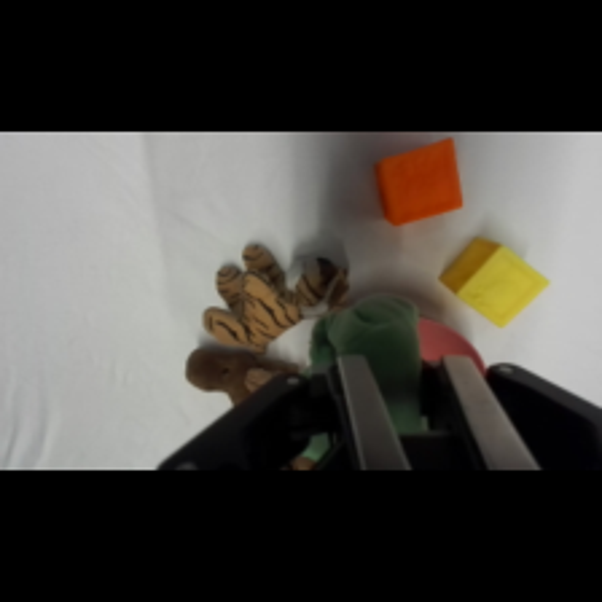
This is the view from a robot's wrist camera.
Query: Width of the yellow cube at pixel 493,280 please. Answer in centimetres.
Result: 7.0 cm.
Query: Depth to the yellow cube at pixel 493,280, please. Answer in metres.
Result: 0.285 m.
